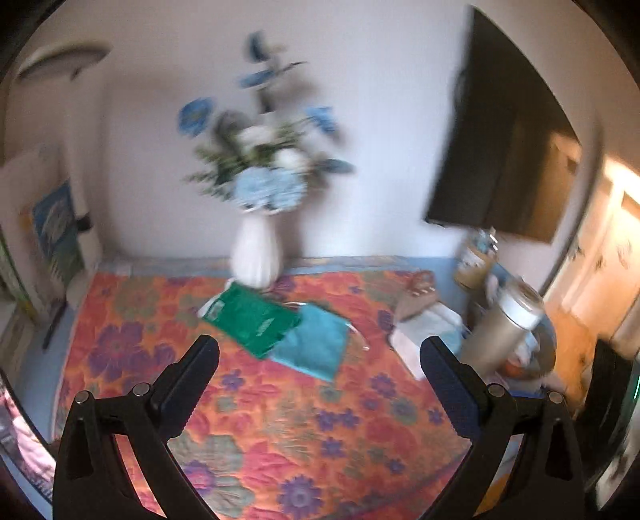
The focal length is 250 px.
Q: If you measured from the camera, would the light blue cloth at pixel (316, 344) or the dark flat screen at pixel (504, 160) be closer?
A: The light blue cloth.
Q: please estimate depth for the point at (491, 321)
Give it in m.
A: Around 0.260 m.
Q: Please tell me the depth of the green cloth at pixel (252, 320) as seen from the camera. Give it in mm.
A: Around 352 mm.
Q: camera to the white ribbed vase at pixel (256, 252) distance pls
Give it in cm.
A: Around 37.6 cm.
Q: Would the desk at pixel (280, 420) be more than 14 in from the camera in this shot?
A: No.
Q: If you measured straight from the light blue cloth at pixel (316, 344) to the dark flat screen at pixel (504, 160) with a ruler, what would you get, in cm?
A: Around 61.7 cm.
